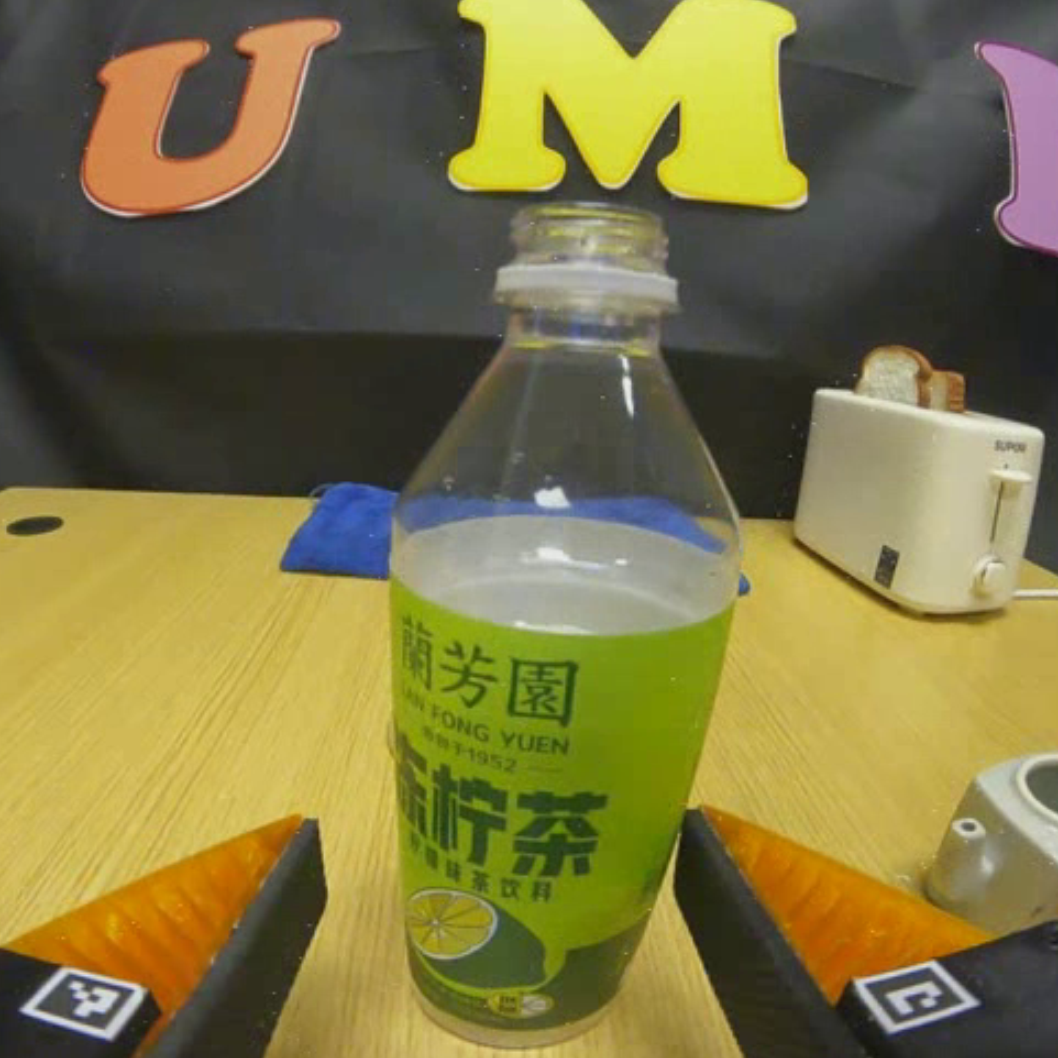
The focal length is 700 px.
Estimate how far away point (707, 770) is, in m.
0.264
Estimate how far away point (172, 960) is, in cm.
8.3
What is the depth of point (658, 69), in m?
0.497
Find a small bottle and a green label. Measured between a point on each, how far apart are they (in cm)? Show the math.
Small bottle: pixel (566, 520), depth ≈ 9.9 cm
Green label: pixel (546, 718), depth ≈ 10.1 cm
Difference in the image plane ≈ 3.3 cm
Depth difference = 10.1 - 9.9 = 0.2 cm
Straight-line distance = sqrt(difference in the image plane^2 + depth difference^2) = sqrt(3.3^2 + 0.2^2) = 3.3 cm
